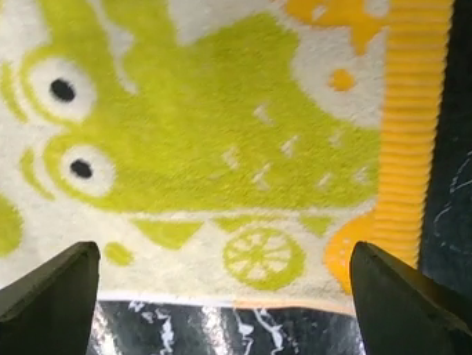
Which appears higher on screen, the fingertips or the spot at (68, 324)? the fingertips
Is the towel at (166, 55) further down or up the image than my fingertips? up
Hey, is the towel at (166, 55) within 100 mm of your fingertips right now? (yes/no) yes
